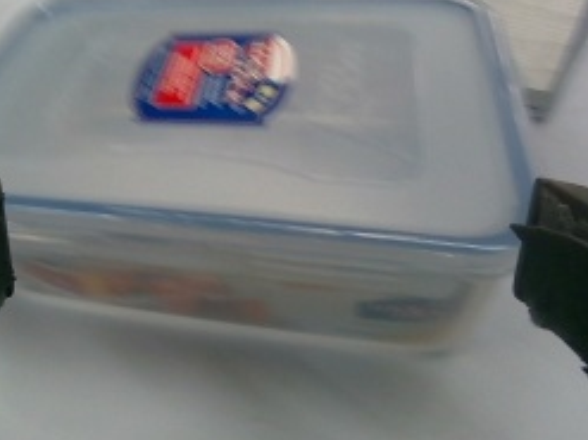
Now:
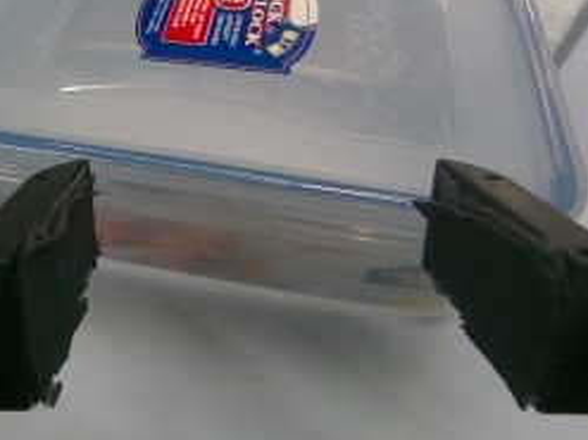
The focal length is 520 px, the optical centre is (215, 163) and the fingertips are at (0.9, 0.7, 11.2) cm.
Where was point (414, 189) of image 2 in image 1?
[383, 224]
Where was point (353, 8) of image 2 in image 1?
[326, 60]
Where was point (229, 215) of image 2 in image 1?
[212, 258]
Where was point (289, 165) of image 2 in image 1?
[265, 209]
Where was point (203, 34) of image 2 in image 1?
[188, 96]
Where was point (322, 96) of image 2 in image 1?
[297, 144]
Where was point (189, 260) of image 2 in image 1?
[192, 304]
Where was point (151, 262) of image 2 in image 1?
[161, 308]
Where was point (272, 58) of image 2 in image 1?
[250, 112]
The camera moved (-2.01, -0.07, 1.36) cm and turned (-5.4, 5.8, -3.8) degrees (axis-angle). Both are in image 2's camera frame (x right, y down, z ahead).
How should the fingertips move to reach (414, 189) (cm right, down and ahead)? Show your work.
Same point in image 1: (383, 224)
Lens distortion: small
Corrected for the turn = (383, 224) rotated by (5.4, -5.8, 3.8) degrees = (323, 183)
Shift in x = 323 - 414 = -91 px
Pixels from centre = 323 - 215 = 108 px
Depth = (focal length · move right - pixels from centre · move ahead) / shift = (520 · (-2.01) - 108 · 1.36) / (-91) = (-1045.2 - 146.88) / (-91) = -1192.08 / (-91) = 13.1 cm
Right of the camera = (x - centre x) · depth / focal length = (414 - 215) · 13.1 / 520 = 5.0 cm
Down from the camera = (y - centre y) · depth / focal length = (189 - 163) · 13.1 / 520 = 0.7 cm
From the fingertips = (right, down, depth) - fingertips = (5.0, 0.7, 13.1) - (0.9, 0.7, 11.2) = (4.1, 0.0, 1.9) cm
Would closing now pinch that exact spot? no
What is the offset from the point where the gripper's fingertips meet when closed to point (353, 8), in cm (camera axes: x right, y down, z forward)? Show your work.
Same point in image 1: (326, 60)
Lens distortion: small
Corrected for the turn = (326, 60) rotated by (5.4, -5.8, 3.8) degrees = (282, 16)
Shift in x = 282 - 353 = -71 px
Pixels from centre = 282 - 215 = 67 px
Depth = (focal length · move right - pixels from centre · move ahead) / shift = (520 · (-2.01) - 67 · 1.36) / (-71) = (-1045.2 - 91.12) / (-71) = -1136.32 / (-71) = 16.0 cm
Right of the camera = (x - centre x) · depth / focal length = (353 - 215) · 16.0 / 520 = 4.2 cm
Down from the camera = (y - centre y) · depth / focal length = (8 - 163) · 16.0 / 520 = -4.8 cm
From the fingertips = (right, down, depth) - fingertips = (4.2, -4.8, 16.0) - (0.9, 0.7, 11.2) = (3.3, -5.5, 4.8) cm
Would closing now pinch that exact spot? no
